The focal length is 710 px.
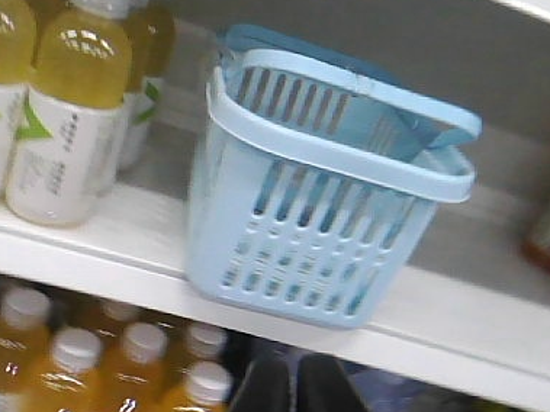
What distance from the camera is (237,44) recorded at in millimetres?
628

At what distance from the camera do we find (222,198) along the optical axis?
0.494m

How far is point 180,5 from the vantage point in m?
0.808

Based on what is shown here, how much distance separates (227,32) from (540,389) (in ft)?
1.379

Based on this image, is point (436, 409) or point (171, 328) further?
point (436, 409)

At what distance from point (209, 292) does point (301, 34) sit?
1.336 feet

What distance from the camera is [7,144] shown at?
51.7 cm

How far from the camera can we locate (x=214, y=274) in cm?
51.9

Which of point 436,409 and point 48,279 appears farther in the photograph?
point 436,409

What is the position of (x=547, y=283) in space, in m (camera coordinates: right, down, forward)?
(0.317, 0.091, 0.824)

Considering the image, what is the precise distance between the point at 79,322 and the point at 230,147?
1.030 ft

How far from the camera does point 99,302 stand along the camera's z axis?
2.318 ft

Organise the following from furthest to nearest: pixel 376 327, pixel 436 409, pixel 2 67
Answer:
pixel 436 409, pixel 376 327, pixel 2 67

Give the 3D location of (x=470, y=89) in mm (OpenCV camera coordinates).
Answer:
(238, -141, 871)

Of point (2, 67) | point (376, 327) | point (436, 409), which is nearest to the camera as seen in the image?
point (2, 67)

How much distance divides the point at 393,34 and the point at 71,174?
458mm

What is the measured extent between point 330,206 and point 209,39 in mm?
394

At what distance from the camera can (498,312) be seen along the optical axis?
70.7 cm

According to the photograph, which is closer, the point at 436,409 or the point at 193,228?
the point at 193,228

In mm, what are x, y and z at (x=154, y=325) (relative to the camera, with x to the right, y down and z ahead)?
(-118, 118, 705)

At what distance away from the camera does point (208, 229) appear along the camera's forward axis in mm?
511

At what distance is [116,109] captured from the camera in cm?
53.0

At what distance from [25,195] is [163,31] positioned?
0.199m
